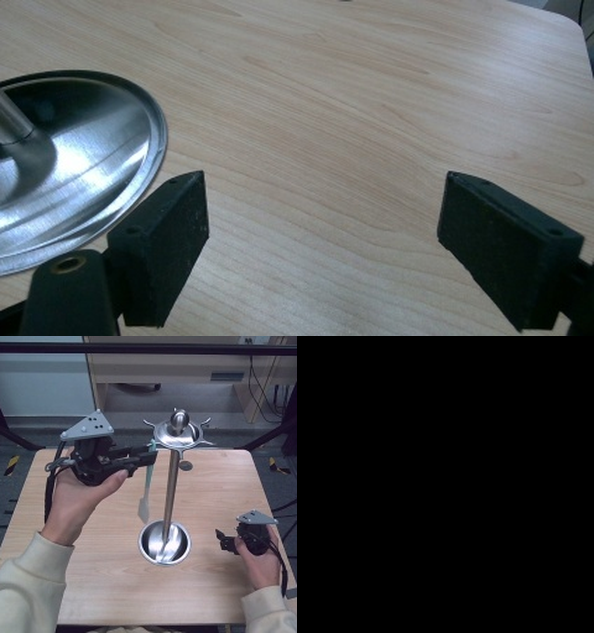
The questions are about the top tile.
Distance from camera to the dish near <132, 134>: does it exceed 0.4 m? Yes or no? no
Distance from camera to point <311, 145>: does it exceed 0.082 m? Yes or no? yes
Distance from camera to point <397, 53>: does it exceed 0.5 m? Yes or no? no
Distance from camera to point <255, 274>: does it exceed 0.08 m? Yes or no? yes
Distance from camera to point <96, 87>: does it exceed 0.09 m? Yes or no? yes
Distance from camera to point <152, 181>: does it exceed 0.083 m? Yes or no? yes
